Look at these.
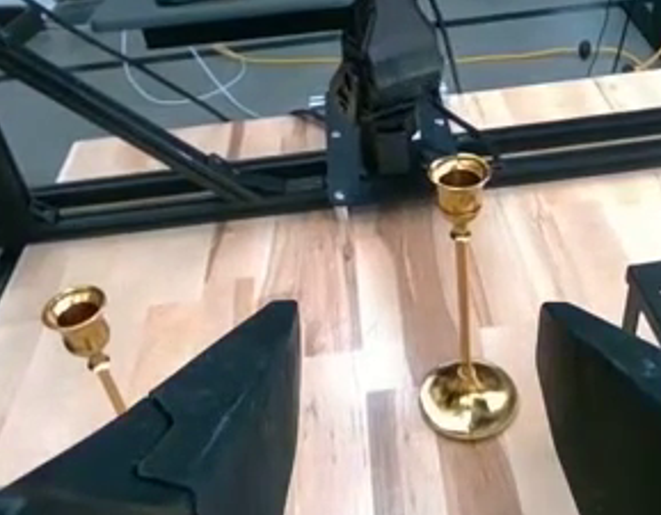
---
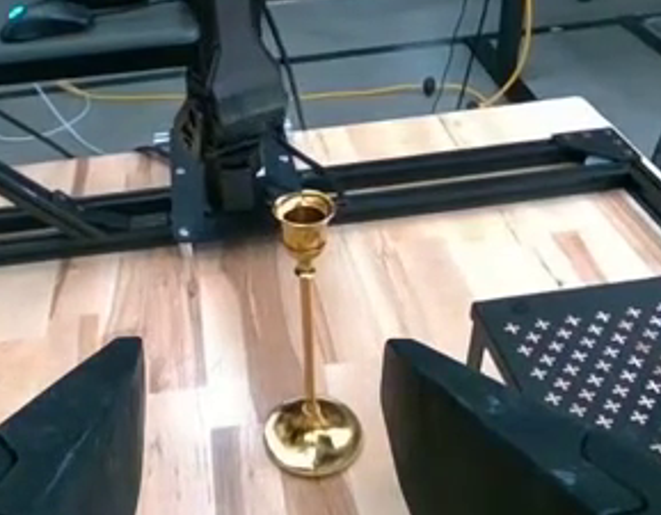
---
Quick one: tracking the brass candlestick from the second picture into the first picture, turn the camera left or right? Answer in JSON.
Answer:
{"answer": "right"}
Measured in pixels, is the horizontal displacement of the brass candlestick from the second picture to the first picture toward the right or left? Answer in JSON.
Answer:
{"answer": "right"}
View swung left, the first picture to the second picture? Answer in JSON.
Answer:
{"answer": "no"}
